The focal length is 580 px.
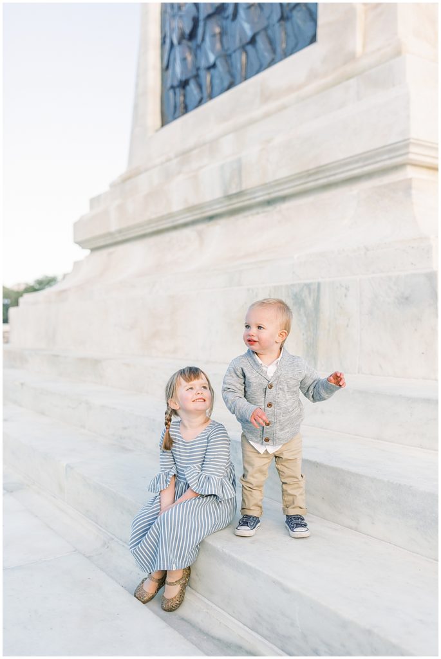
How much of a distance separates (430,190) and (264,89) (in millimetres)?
2564

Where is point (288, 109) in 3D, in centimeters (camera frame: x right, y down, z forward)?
(63, -205, 541)

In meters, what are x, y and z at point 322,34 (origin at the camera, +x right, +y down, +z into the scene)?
(0.92, -2.67, 5.26)

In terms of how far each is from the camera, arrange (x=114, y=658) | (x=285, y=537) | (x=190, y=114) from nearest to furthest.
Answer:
(x=114, y=658) → (x=285, y=537) → (x=190, y=114)

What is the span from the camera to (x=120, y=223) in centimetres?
743

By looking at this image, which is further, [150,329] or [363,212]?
[150,329]

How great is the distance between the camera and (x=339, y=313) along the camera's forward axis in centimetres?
373

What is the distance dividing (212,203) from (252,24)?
2110mm

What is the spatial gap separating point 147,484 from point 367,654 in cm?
164

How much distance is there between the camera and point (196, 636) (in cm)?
218

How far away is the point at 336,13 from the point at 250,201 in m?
1.76

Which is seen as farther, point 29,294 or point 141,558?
point 29,294

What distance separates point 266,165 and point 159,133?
3.05m

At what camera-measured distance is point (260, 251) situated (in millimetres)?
5090

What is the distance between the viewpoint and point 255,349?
2.51m

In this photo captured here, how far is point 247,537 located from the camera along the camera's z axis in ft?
7.89

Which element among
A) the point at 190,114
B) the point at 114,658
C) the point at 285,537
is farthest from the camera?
the point at 190,114

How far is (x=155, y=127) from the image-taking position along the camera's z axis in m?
8.16

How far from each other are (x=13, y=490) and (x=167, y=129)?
5.23m

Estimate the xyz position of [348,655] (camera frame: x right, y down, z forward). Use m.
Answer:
(0.39, 0.98, 1.76)

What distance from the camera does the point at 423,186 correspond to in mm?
4082

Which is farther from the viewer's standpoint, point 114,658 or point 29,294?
point 29,294

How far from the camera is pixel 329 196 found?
15.4 ft
